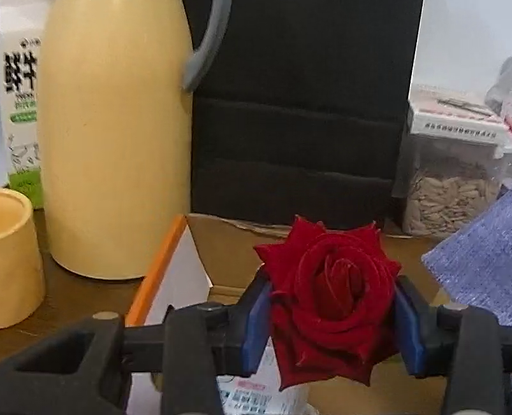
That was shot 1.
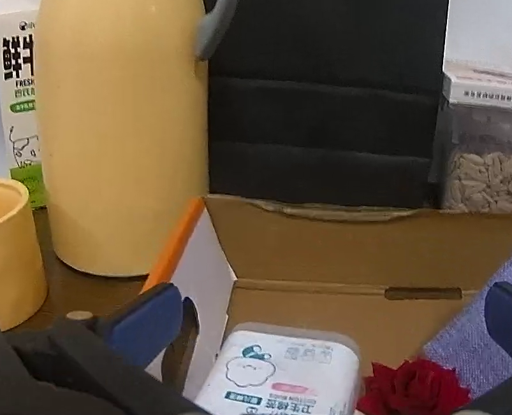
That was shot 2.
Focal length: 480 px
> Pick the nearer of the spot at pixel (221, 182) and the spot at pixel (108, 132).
spot at pixel (108, 132)
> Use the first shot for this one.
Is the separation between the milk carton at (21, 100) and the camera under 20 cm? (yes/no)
No
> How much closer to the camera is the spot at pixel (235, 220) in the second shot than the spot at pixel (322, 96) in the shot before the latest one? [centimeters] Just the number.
14.1
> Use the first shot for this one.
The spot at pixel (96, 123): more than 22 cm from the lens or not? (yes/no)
Yes
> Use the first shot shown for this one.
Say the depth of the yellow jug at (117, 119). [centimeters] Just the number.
33.7
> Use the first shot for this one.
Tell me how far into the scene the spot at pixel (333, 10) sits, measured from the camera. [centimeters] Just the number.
42.4
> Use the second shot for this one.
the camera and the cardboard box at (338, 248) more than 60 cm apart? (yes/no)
No
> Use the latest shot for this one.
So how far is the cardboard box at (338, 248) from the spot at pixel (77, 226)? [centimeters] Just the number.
18.7
